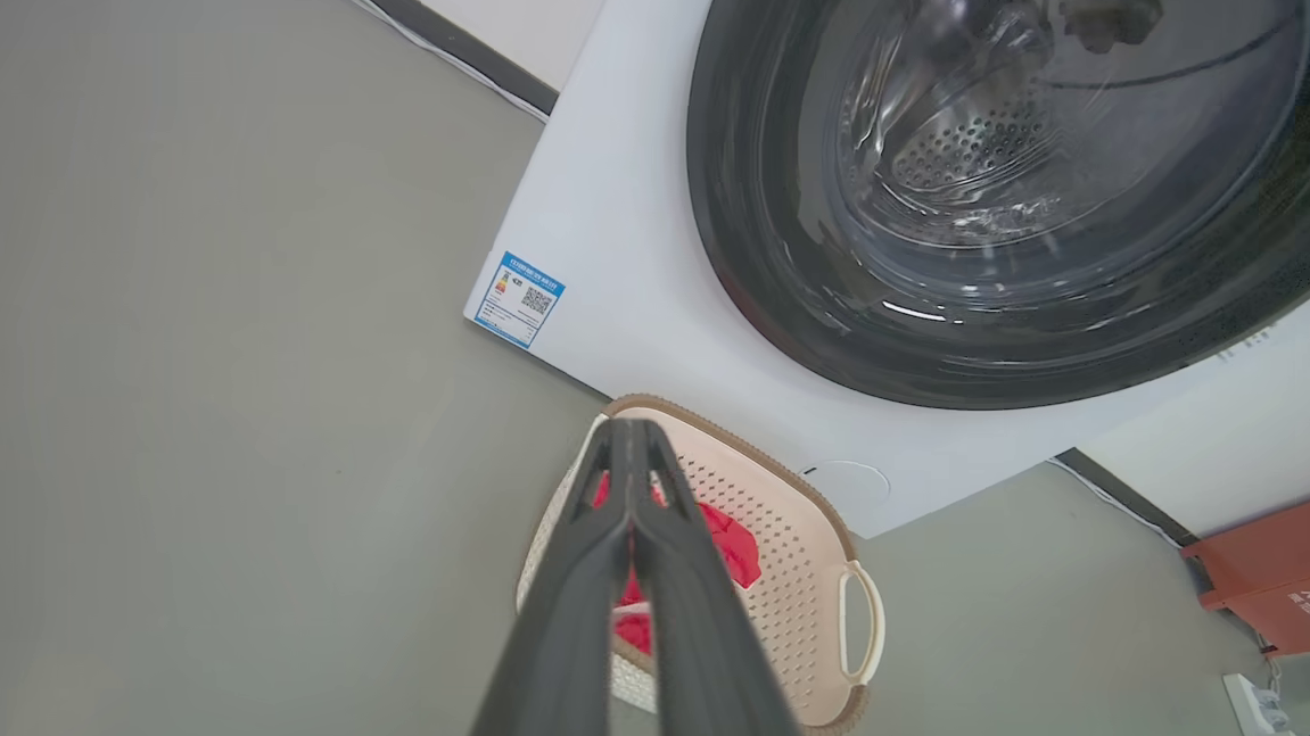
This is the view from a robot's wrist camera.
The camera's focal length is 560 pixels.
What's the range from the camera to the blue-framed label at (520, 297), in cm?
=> 64.3 cm
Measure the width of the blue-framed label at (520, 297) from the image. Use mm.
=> 73 mm
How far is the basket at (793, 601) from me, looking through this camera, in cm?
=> 59.1 cm
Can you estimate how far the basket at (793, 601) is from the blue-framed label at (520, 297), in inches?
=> 17.6 in
